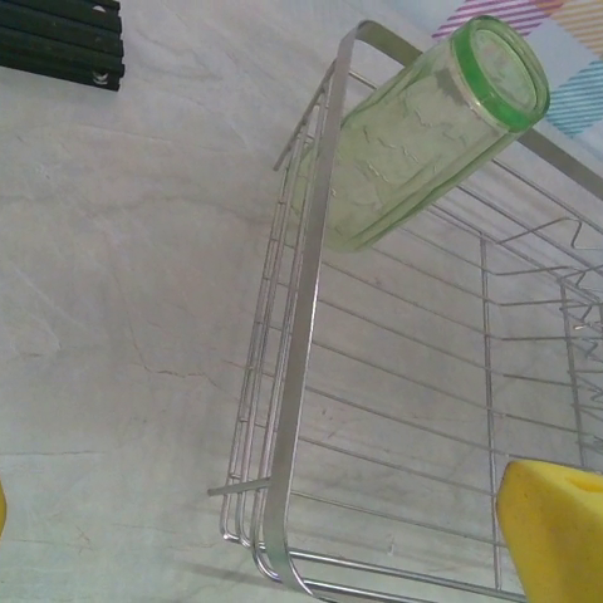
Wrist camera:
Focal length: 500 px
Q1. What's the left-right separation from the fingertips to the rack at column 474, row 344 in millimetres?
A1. right: 193 mm

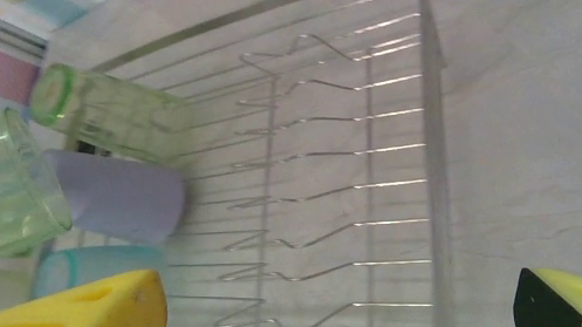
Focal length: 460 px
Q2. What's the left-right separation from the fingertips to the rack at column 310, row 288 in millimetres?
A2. left: 22 mm

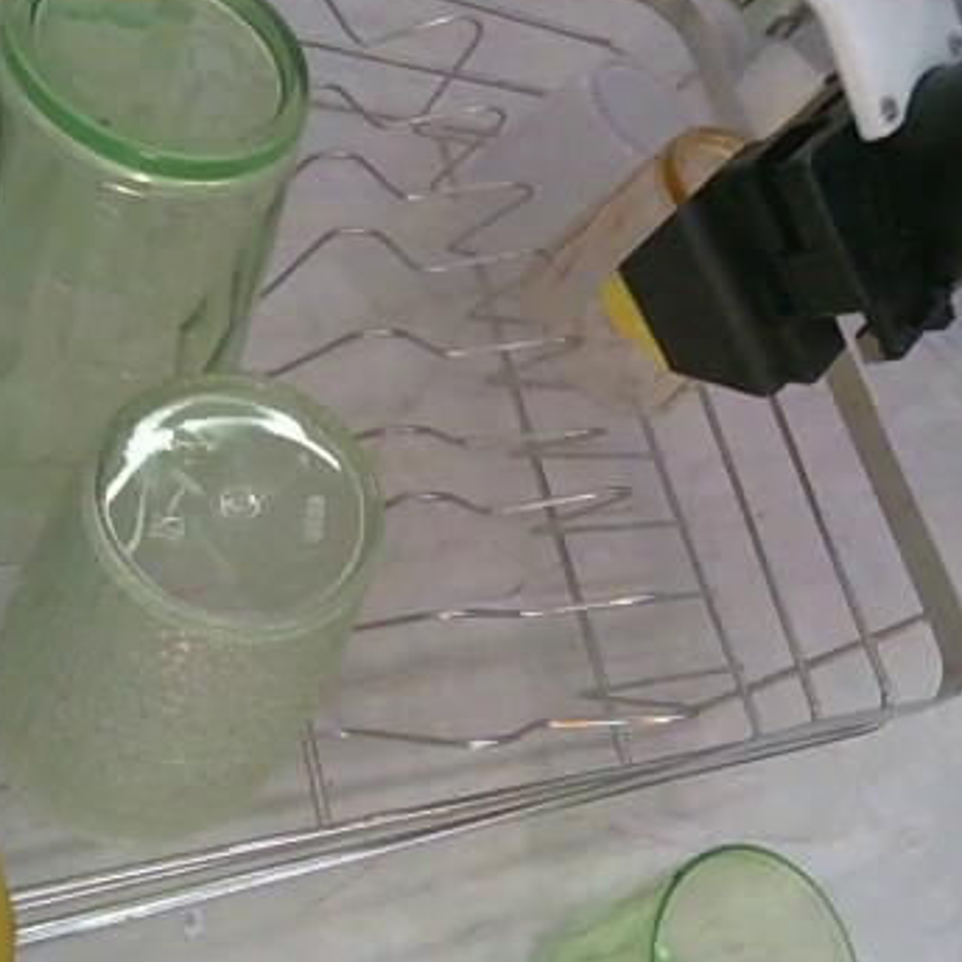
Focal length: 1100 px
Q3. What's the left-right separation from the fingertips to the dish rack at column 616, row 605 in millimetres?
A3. right: 26 mm

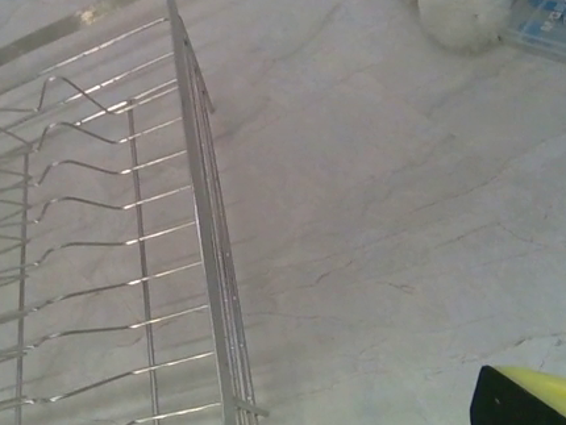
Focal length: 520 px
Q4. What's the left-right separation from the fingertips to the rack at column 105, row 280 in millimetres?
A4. left: 84 mm

